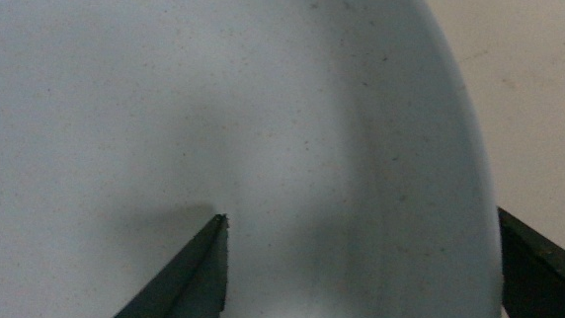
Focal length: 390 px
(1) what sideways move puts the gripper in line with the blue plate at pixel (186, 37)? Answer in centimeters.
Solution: left: 4.2
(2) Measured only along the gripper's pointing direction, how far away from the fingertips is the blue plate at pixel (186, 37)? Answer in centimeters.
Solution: 3.4
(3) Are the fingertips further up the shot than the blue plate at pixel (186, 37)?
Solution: no
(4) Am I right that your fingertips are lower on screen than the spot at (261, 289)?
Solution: no
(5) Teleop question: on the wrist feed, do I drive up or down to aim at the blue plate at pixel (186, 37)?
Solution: up
